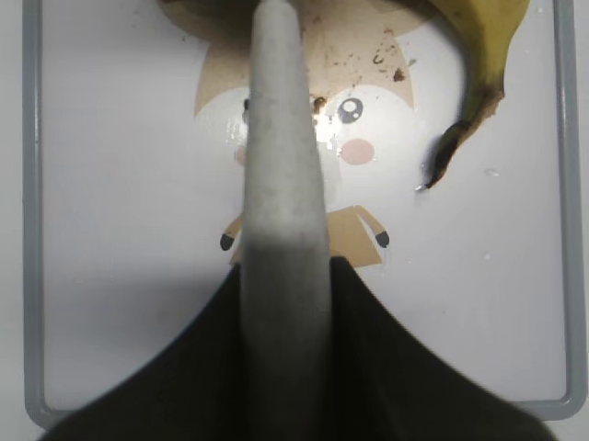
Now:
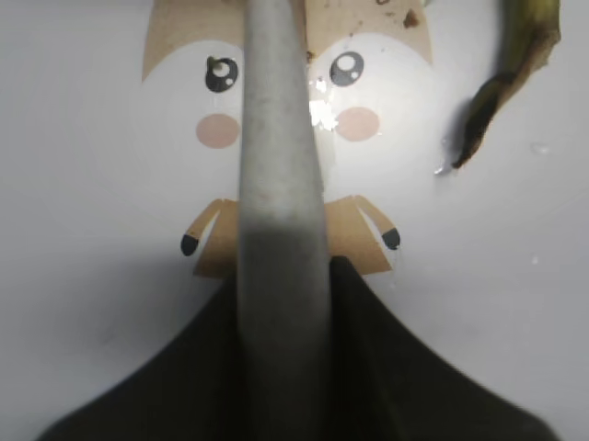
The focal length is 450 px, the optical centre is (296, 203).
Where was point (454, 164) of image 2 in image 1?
[426, 185]
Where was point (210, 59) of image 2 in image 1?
[246, 101]
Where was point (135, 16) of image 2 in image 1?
[190, 67]
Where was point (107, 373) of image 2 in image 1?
[159, 342]
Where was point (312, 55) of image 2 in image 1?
[324, 100]
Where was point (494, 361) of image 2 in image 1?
[458, 333]
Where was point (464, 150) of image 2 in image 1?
[433, 175]
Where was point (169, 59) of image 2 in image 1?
[215, 100]
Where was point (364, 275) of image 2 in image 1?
[361, 267]
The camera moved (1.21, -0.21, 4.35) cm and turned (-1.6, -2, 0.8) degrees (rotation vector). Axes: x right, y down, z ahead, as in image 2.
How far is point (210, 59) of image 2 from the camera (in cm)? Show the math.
Match in image 1: (246, 101)
Lens distortion: small
With the camera's turn undone = (246, 101) rotated by (1.6, 2, -0.8) degrees = (260, 89)
Parallax in x = 260 - 210 = 50 px
Pixels from centre = 260 - 296 = -36 px
Depth = (focal length * move right - pixels from centre * move ahead) / parallax = (450 * 1.21 - (-36) * 4.35) / 50 = (544.5 - (-156.6)) / 50 = 701.1 / 50 = 14.0 cm
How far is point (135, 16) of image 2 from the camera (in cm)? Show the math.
Match in image 1: (190, 67)
Lens distortion: small
With the camera's turn undone = (190, 67) rotated by (1.6, 2, -0.8) degrees = (204, 56)
Parallax in x = 204 - 135 = 69 px
Pixels from centre = 204 - 296 = -92 px
Depth = (focal length * move right - pixels from centre * move ahead) / parallax = (450 * 1.21 - (-92) * 4.35) / 69 = (544.5 - (-400.2)) / 69 = 944.7 / 69 = 13.7 cm
